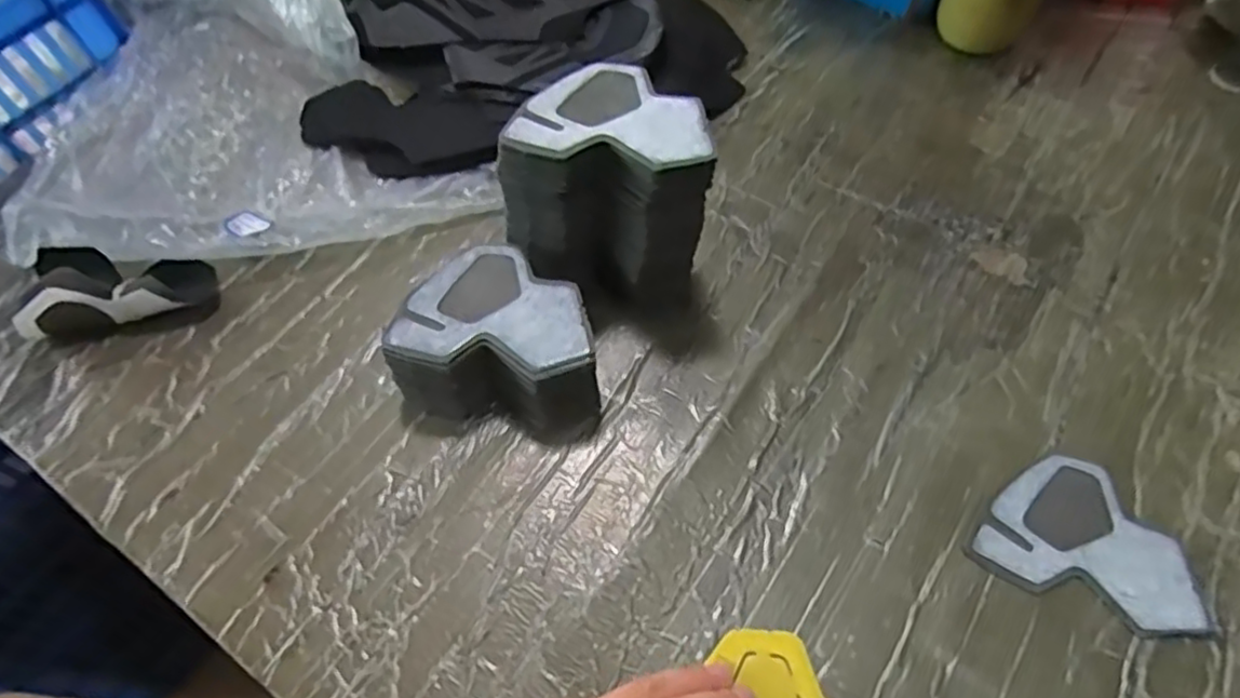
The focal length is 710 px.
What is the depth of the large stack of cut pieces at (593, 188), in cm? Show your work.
Endpoints: (636, 66), (636, 309)
Real size ~ 16.3 cm
Size in pixels = 309 - 66 = 243 px
Depth = focal length * real size / size in pixels = 710 * 16.3 / 243 = 47.6 cm
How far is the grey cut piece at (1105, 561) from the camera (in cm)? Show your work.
Endpoints: (988, 517), (1216, 630)
Real size ~ 15.3 cm
Size in pixels = sqrt((1216 - 988)**2 + (630 - 517)**2) = 254 px
Depth = focal length * real size / size in pixels = 710 * 15.3 / 254 = 42.8 cm
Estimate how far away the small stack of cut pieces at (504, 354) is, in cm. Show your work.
Endpoints: (381, 345), (593, 345)
Real size ~ 14.0 cm
Size in pixels = 593 - 381 = 212 px
Depth = focal length * real size / size in pixels = 710 * 14.0 / 212 = 46.9 cm
